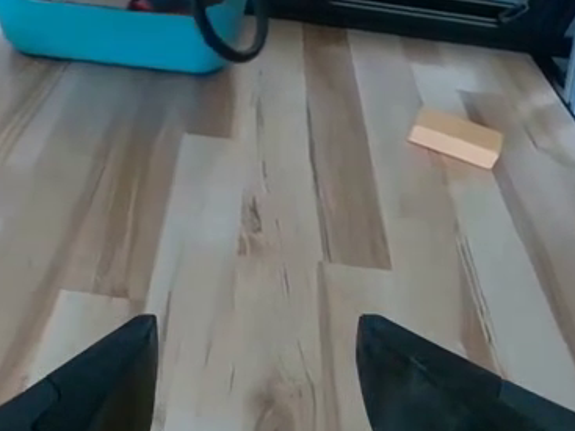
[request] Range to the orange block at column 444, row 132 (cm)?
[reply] 36.0 cm from the camera.
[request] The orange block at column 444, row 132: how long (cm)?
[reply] 6.0 cm end to end.
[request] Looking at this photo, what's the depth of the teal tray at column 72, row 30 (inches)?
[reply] Roughly 14.5 in.
